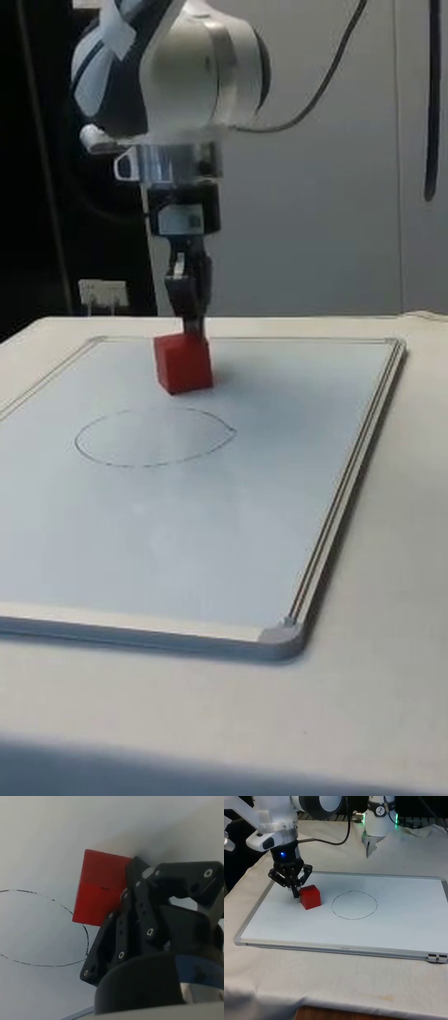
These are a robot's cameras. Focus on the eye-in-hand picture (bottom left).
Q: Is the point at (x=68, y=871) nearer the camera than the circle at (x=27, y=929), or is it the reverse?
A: the point at (x=68, y=871)
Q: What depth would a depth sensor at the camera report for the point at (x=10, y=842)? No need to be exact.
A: 273 mm
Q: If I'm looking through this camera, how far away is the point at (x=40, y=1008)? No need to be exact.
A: 515 mm
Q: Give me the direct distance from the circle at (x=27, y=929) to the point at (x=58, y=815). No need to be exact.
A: 161 mm
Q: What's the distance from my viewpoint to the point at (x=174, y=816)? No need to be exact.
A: 251 mm
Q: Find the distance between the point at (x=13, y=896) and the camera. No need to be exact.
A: 321 mm
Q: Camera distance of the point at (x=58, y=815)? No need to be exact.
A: 252 mm
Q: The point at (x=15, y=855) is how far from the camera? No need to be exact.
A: 283 mm
